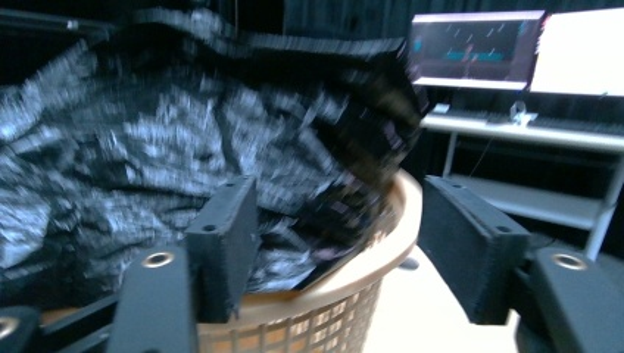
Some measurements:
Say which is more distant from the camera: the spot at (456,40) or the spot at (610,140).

the spot at (456,40)

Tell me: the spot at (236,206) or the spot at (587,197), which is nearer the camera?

the spot at (236,206)

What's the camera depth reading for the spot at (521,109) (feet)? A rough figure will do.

5 ft

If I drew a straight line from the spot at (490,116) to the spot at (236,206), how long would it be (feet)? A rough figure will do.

6 ft

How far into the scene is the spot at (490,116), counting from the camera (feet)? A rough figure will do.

5 ft

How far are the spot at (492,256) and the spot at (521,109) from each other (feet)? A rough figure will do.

6 ft

